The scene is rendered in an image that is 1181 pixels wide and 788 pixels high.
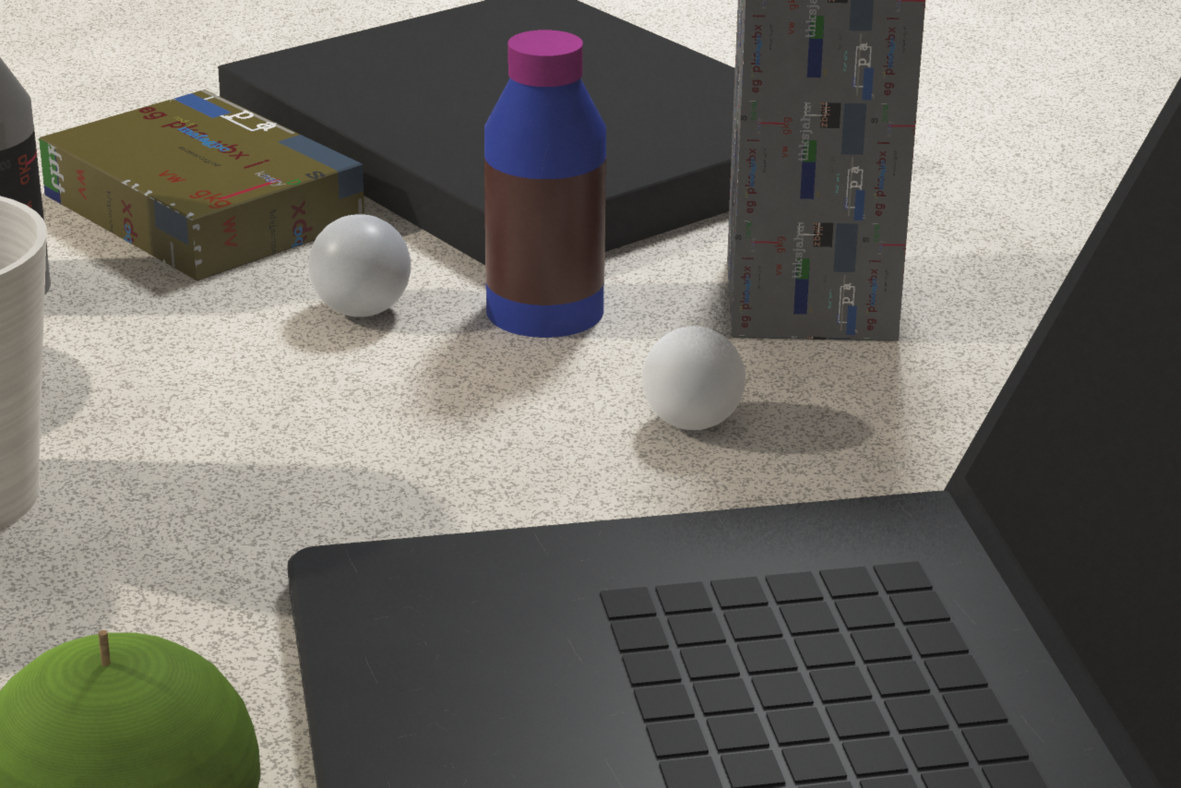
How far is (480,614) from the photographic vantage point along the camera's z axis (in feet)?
2.600

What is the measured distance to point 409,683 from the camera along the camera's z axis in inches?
29.83

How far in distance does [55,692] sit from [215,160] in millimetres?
470

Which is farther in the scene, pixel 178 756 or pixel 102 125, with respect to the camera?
pixel 102 125

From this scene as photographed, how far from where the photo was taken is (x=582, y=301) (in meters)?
0.994

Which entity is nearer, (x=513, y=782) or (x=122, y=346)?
(x=513, y=782)

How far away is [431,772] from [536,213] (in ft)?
1.031

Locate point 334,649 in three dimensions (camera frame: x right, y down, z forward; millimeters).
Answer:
(-83, 82, 774)

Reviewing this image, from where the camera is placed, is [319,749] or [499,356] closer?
[319,749]

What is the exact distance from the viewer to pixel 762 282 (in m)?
0.984

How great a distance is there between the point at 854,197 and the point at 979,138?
247mm

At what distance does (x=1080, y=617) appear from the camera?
2.508 ft

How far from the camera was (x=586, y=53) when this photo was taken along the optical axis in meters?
1.218

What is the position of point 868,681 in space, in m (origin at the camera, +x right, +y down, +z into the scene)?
(0.088, 0.091, 0.761)

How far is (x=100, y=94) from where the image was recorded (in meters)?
1.232

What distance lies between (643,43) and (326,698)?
564mm

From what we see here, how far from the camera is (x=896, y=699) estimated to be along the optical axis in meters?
0.751
